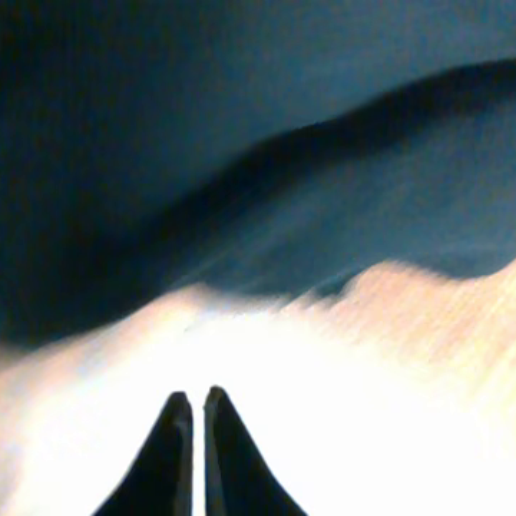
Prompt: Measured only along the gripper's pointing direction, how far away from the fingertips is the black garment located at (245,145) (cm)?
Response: Approx. 8.9 centimeters.

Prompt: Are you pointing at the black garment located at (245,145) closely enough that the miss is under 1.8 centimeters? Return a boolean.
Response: false

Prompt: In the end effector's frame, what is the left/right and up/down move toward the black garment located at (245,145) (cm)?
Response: Right: 1.7 centimeters, then up: 3.9 centimeters.

